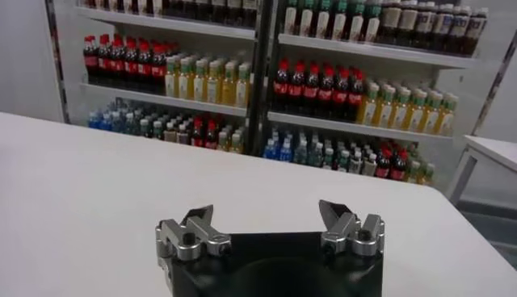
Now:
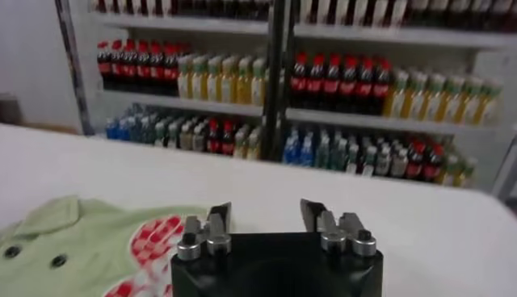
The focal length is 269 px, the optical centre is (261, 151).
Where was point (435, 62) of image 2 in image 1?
[402, 76]
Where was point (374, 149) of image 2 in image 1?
[347, 152]
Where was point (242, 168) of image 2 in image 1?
[230, 159]
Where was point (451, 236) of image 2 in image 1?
[401, 217]
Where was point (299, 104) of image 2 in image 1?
[280, 107]
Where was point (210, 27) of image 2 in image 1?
[199, 30]
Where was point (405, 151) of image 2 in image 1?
[374, 155]
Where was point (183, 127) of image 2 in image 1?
[168, 125]
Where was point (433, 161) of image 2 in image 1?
[399, 165]
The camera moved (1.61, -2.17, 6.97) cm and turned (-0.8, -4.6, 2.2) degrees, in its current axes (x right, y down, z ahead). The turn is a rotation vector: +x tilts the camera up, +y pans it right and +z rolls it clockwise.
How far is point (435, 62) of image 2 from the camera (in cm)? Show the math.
Same point in image 1: (402, 76)
Lens distortion: small
Corrected for the turn = (402, 76) rotated by (0.8, 4.6, -2.2) degrees = (428, 62)
Parallax in x = 428 - 435 = -7 px, too small to triangulate
Estimated depth ≈ 134.8 cm
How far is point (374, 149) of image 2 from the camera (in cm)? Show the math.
Same point in image 1: (347, 152)
Lens distortion: small
Corrected for the turn = (347, 152) rotated by (0.8, 4.6, -2.2) degrees = (371, 144)
Parallax in y = 144 - 149 = -5 px, too small to triangulate
Estimated depth ≈ 123.1 cm
